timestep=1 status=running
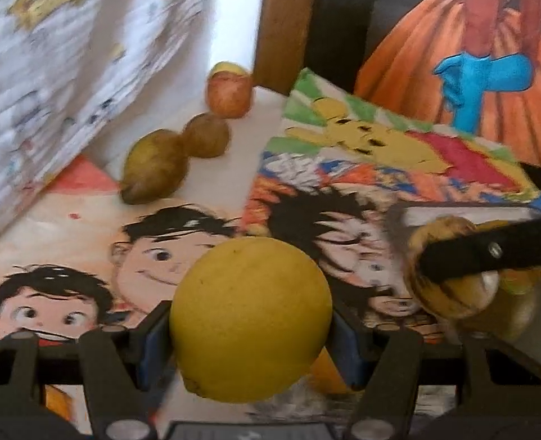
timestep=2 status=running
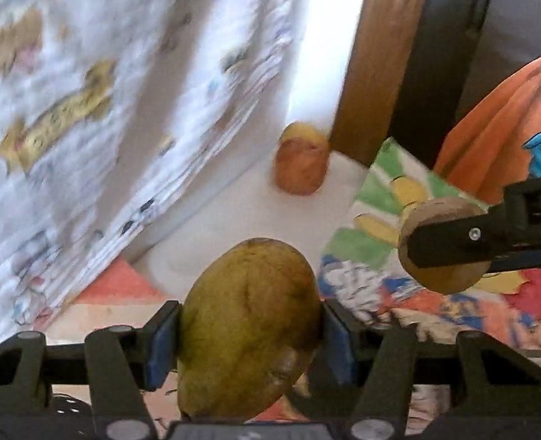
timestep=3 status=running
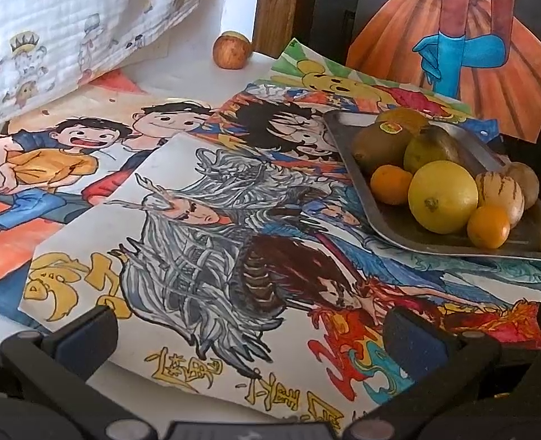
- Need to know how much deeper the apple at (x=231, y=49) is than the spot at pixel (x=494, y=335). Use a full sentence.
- The camera's distance to the apple at (x=231, y=49) is greater than its distance to the spot at pixel (x=494, y=335) by 0.444 metres.
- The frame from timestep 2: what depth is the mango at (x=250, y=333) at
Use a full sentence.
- The range from the camera to the mango at (x=250, y=333) is 0.118 metres.
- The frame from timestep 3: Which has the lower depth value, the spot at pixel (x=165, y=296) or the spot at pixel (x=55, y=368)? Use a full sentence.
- Comparing the spot at pixel (x=165, y=296) with the spot at pixel (x=55, y=368), the nearer to the camera is the spot at pixel (x=55, y=368).
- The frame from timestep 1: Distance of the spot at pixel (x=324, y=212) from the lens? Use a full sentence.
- The camera sees the spot at pixel (x=324, y=212) at a depth of 0.355 metres.
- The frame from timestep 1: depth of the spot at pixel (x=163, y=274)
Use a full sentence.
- The spot at pixel (x=163, y=274) sits 0.257 metres from the camera.
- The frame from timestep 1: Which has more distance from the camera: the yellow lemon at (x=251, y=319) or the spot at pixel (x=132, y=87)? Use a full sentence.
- As for the spot at pixel (x=132, y=87) and the yellow lemon at (x=251, y=319), the farther away is the spot at pixel (x=132, y=87).
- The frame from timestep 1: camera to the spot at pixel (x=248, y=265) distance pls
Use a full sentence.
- The spot at pixel (x=248, y=265) has a depth from the camera of 0.125 metres.
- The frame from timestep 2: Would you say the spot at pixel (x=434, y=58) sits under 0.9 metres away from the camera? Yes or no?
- yes
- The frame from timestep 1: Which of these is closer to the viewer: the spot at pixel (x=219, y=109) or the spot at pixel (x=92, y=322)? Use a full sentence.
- Looking at the spot at pixel (x=219, y=109) and the spot at pixel (x=92, y=322), the camera sits closer to the spot at pixel (x=92, y=322).
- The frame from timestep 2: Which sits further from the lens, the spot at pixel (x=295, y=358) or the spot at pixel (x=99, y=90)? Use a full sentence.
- Comparing the spot at pixel (x=99, y=90) with the spot at pixel (x=295, y=358), the object at greater depth is the spot at pixel (x=99, y=90).
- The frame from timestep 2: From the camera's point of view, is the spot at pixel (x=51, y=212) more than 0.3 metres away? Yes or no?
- no
